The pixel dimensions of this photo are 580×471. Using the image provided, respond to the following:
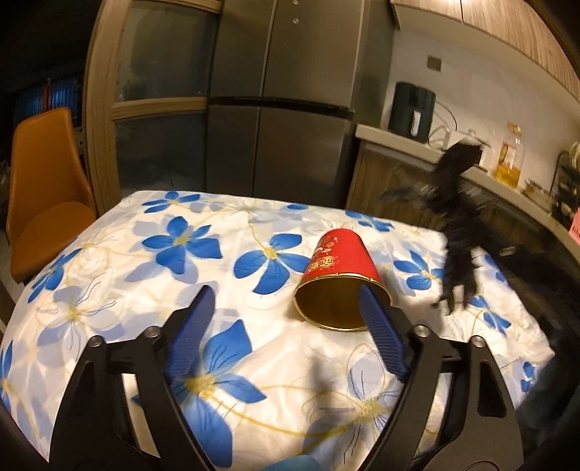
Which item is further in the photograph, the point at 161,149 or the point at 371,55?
the point at 161,149

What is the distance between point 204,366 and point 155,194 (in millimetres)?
340

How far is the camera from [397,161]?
721 mm

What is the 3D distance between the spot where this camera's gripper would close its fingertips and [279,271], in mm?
98

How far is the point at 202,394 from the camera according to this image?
106mm

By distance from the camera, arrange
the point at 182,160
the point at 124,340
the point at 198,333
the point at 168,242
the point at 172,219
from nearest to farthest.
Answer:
the point at 198,333 → the point at 124,340 → the point at 168,242 → the point at 172,219 → the point at 182,160

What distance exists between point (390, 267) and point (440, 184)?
6.52 inches

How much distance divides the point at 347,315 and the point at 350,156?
726 millimetres

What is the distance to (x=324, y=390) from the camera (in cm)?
12.4

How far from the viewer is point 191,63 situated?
79.8cm

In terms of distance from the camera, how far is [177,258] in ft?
0.701

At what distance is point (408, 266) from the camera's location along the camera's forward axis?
26.7 centimetres

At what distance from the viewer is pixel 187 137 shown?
38.69 inches

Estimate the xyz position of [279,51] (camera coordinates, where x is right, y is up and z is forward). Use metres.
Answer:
(-0.029, 0.678, 0.631)

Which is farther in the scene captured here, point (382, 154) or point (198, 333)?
point (382, 154)

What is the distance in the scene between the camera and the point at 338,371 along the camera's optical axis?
0.138m

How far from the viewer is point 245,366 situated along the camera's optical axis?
132mm

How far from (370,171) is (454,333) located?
0.731 metres

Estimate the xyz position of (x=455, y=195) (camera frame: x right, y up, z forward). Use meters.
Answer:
(0.110, 0.023, 0.112)

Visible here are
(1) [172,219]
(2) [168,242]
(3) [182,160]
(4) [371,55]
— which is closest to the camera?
(2) [168,242]

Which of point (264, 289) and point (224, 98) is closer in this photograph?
point (264, 289)

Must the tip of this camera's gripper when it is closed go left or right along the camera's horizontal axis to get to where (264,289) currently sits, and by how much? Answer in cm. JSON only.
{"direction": "left", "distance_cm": 2.1}

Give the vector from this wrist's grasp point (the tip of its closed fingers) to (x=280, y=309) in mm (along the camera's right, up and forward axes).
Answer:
(-6, -34, 53)

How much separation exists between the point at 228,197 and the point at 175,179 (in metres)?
0.844

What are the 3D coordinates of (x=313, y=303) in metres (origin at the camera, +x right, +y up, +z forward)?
(0.022, -0.062, 0.181)

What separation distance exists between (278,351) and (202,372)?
0.059 meters

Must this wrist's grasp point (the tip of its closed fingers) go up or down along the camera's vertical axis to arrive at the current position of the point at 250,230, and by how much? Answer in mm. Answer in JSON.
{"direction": "up", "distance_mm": 35}
